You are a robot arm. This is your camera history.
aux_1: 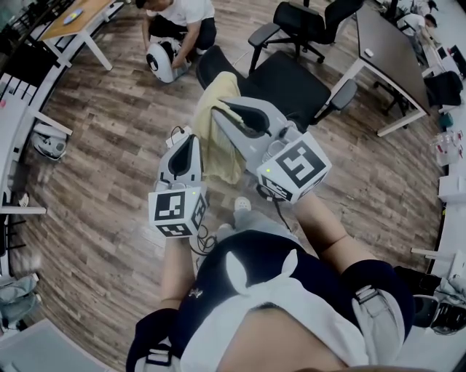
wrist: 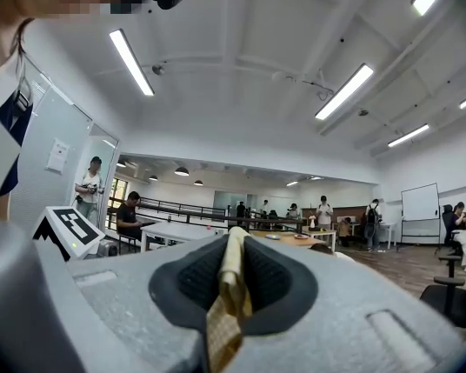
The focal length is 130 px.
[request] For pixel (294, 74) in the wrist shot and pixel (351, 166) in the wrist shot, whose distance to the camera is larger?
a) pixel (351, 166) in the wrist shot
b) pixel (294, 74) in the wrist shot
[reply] a)
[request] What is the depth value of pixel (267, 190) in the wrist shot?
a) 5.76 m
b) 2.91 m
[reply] a)
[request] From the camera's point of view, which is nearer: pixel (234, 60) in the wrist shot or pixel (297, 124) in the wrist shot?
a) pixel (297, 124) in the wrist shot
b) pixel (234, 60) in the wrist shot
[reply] b)
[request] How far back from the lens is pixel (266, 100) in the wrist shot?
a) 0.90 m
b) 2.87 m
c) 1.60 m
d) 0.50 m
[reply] b)
